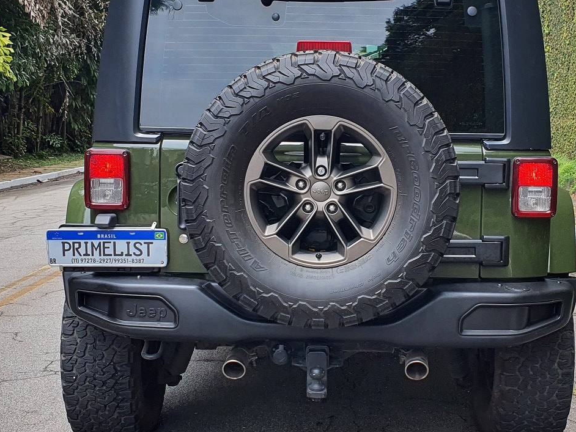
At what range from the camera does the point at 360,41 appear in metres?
3.56

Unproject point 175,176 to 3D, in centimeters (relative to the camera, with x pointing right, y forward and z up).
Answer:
(-45, 347, 16)

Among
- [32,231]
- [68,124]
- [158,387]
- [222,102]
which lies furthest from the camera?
[68,124]

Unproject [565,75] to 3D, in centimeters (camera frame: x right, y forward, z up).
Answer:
(574, 1733, 291)

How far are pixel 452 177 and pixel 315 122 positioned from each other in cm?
53

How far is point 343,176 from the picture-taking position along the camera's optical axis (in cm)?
313

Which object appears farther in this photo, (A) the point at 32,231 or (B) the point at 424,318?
(A) the point at 32,231

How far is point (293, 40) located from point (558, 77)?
1569 centimetres

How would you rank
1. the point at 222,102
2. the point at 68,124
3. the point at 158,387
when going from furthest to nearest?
the point at 68,124, the point at 158,387, the point at 222,102

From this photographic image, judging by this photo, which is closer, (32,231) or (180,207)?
(180,207)

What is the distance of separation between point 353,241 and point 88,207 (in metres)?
1.13

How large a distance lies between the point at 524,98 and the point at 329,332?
1.27m

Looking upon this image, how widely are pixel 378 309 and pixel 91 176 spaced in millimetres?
1304

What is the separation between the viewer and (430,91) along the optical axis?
355 cm

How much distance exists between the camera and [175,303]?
3.36m

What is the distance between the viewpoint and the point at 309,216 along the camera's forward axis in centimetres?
317

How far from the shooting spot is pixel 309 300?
3.09 metres

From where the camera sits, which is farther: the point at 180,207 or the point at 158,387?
the point at 158,387

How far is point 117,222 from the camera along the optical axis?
11.5ft

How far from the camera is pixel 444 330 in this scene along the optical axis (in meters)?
3.26

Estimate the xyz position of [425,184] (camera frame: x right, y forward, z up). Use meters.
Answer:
(0.50, 3.04, 0.11)

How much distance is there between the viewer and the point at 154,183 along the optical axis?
3.49m

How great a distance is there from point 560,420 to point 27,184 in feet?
56.6
